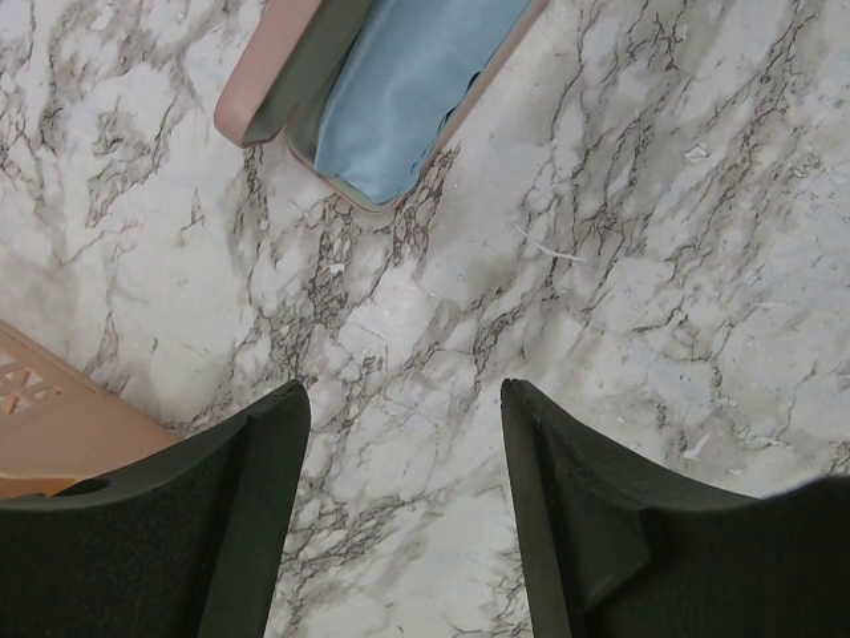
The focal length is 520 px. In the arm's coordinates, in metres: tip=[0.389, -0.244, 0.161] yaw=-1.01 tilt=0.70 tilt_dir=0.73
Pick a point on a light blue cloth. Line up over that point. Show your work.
Light blue cloth: pixel (417, 56)
Spot straight below the gripper: (451, 310)
Gap right in the image ≈ -0.016 m
Gap up in the image ≈ 0.128 m
Image right, in the arm's axes = (cos(yaw), sin(yaw)) = (cos(-1.01), sin(-1.01)) = (0.532, -0.847)
Image up, in the arm's axes = (-sin(yaw), cos(yaw)) = (0.847, 0.532)
Move = gap right × image right + gap up × image up = -0.016 × (0.532, -0.847) + 0.128 × (0.847, 0.532) = (0.100, 0.082) m
New position = tip + move = (0.389, -0.244) + (0.100, 0.082) = (0.489, -0.162) m
Distance to move = √(0.100² + 0.082²) = 0.129 m
Lined up before the move (within 0.02 m)? 0.129 ≥ 0.02, so no
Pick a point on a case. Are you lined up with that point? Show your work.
Case: pixel (282, 80)
Spot straight below the gripper: (451, 310)
Gap right in the image ≈ -0.059 m
Gap up in the image ≈ 0.102 m
Image right, in the arm's axes = (cos(yaw), sin(yaw)) = (cos(-1.01), sin(-1.01)) = (0.532, -0.847)
Image up, in the arm's axes = (-sin(yaw), cos(yaw)) = (0.847, 0.532)
Move = gap right × image right + gap up × image up = -0.059 × (0.532, -0.847) + 0.102 × (0.847, 0.532) = (0.055, 0.104) m
New position = tip + move = (0.389, -0.244) + (0.055, 0.104) = (0.444, -0.140) m
Distance to move = √(0.055² + 0.104²) = 0.118 m
Lined up (within 0.02 m)? 0.118 ≥ 0.02, so no
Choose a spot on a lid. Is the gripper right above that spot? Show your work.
Lid: pixel (302, 39)
Spot straight below the gripper: (451, 310)
Gap right in the image ≈ -0.047 m
Gap up in the image ≈ 0.113 m
Image right, in the arm's axes = (cos(yaw), sin(yaw)) = (cos(-1.01), sin(-1.01)) = (0.532, -0.847)
Image up, in the arm's axes = (-sin(yaw), cos(yaw)) = (0.847, 0.532)
Move = gap right × image right + gap up × image up = -0.047 × (0.532, -0.847) + 0.113 × (0.847, 0.532) = (0.071, 0.100) m
New position = tip + move = (0.389, -0.244) + (0.071, 0.100) = (0.460, -0.144) m
Distance to move = √(0.071² + 0.100²) = 0.123 m
Lined up (within 0.02 m)? 0.123 ≥ 0.02, so no
